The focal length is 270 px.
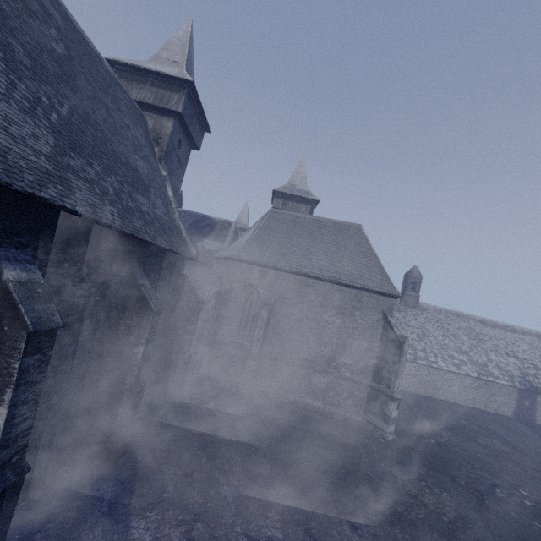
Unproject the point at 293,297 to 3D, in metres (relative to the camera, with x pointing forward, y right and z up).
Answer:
(16.44, 1.41, -1.62)

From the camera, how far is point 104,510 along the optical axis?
6762mm

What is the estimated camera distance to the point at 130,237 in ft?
27.2

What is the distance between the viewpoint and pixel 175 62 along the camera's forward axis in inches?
574

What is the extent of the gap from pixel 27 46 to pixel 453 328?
3738 centimetres

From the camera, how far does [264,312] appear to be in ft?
50.7

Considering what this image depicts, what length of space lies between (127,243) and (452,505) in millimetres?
15073

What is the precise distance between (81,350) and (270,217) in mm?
14874

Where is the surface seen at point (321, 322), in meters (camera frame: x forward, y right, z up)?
(15.99, 3.02, -3.07)

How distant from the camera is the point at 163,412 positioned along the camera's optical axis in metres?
11.8

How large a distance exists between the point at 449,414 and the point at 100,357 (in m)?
25.2

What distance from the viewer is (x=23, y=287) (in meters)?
4.58

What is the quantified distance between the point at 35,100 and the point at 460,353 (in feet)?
114

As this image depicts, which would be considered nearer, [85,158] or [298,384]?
[85,158]

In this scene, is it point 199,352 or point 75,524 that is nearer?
point 75,524

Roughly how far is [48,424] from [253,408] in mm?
9517

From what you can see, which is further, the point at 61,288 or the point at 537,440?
the point at 537,440

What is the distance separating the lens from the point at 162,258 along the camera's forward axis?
1093 cm

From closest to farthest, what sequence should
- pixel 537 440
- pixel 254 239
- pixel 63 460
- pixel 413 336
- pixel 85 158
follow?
1. pixel 85 158
2. pixel 63 460
3. pixel 254 239
4. pixel 537 440
5. pixel 413 336

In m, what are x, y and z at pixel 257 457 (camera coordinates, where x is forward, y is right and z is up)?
(10.30, -0.50, -7.13)

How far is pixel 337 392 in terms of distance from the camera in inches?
601

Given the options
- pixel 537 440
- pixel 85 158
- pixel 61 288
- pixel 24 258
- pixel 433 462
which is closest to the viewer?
pixel 24 258

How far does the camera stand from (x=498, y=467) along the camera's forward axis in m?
14.5
